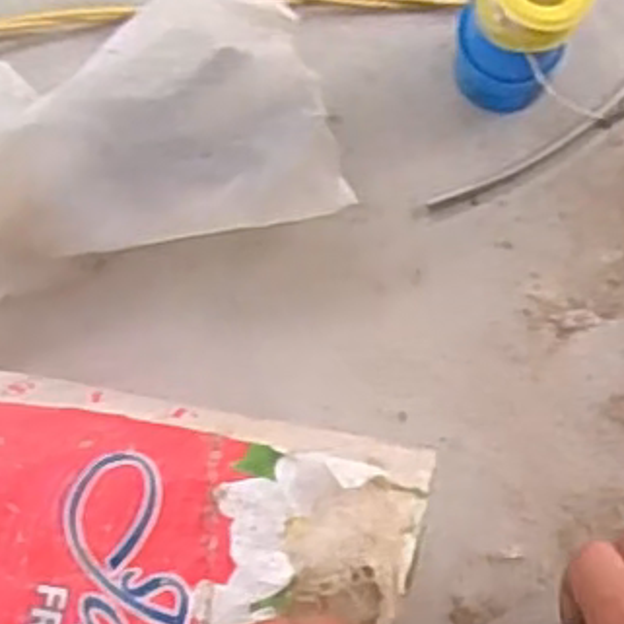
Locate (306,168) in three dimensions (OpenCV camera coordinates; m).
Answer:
(-0.003, -0.069, 0.548)

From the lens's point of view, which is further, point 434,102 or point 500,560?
point 434,102

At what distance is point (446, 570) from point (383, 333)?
0.416 ft

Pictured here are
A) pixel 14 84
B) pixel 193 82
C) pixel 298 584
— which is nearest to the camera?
pixel 298 584

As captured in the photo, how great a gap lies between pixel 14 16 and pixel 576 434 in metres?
0.380

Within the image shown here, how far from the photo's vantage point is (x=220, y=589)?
0.413 meters

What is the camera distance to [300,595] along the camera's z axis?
0.403 metres

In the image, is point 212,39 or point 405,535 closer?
point 405,535

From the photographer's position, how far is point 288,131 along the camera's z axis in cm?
53.9

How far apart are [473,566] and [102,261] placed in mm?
246

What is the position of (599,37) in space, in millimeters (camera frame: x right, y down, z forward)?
(160, -151, 630)

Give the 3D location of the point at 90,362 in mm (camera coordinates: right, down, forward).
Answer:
(-107, 25, 545)

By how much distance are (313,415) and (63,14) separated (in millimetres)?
266

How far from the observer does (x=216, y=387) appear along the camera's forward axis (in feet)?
1.803

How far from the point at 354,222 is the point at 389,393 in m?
0.094

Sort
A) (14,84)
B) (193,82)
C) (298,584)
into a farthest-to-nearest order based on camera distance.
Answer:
(14,84)
(193,82)
(298,584)

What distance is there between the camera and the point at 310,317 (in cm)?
57.8

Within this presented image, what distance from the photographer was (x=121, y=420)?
1.499 ft

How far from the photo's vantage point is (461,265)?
1.941 feet

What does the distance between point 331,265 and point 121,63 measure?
0.475 feet

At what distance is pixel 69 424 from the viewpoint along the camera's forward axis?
457 mm

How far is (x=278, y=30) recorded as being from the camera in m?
0.577

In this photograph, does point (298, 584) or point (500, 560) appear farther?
point (500, 560)
